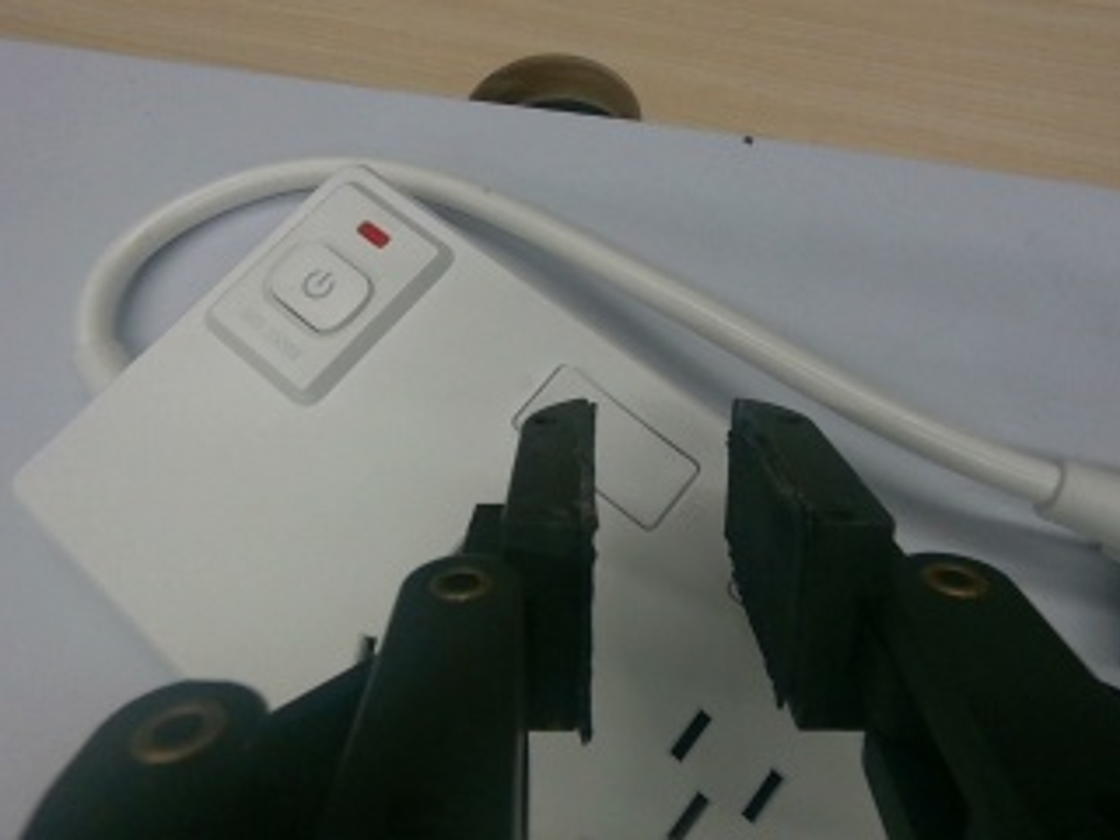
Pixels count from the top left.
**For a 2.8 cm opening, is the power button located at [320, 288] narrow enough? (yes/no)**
Yes.

